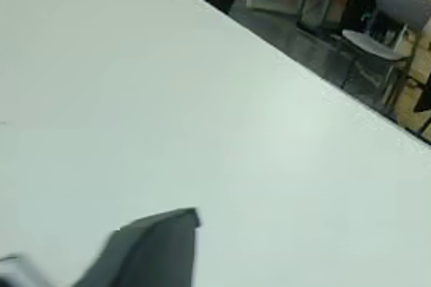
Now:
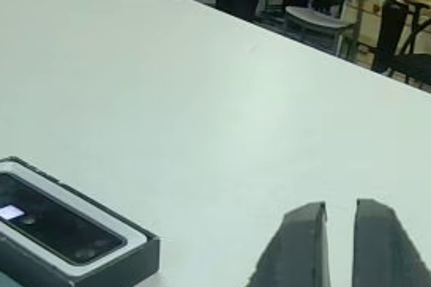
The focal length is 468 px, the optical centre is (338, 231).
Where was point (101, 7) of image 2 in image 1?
[158, 33]
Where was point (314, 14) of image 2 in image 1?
[369, 42]
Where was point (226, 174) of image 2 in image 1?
[249, 277]
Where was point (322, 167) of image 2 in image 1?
[353, 276]
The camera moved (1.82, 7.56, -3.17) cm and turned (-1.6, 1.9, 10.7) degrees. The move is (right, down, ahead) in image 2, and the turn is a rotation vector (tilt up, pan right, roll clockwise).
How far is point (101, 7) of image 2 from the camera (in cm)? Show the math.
Match in image 1: (158, 33)
Lens distortion: small
With the camera's turn undone = (158, 33) rotated by (1.6, -1.9, -10.7) degrees = (102, 54)
Shift in y = 54 - 7 = 47 px
Pixels from centre = 54 - 231 = -177 px
Depth = (focal length × move down - pixels from centre × move ahead) / shift = (468 × 7.56 - (-177) × (-3.17)) / 47 = (3538.08 - 561.09) / 47 = 2976.99 / 47 = 63.3 cm
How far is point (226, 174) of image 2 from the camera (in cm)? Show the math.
Match in image 1: (249, 277)
Lens distortion: small
With the camera's turn undone = (249, 277) rotated by (1.6, -1.9, -10.7) degrees = (242, 281)
Shift in y = 281 - 174 = 107 px
Pixels from centre = 281 - 231 = 50 px
Depth = (focal length × move down - pixels from centre × move ahead) / shift = (468 × 7.56 - 50 × (-3.17)) / 107 = (3538.08 - (-158.5)) / 107 = 3696.58 / 107 = 34.5 cm
